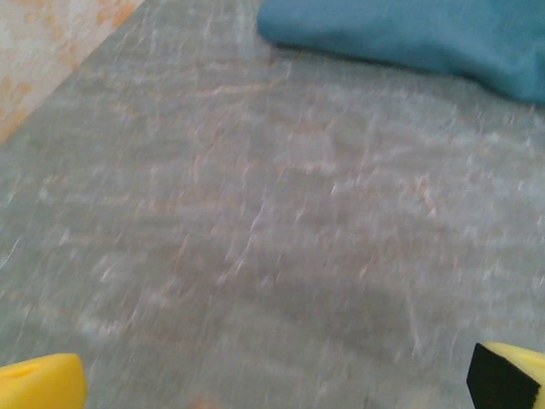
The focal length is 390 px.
To grasp the folded t-shirt near (x=436, y=26), the jaws have to slide right.
Counting only the direction the gripper points, the folded t-shirt near (x=436, y=26) is ahead of the jaw tips by 16.2 cm.
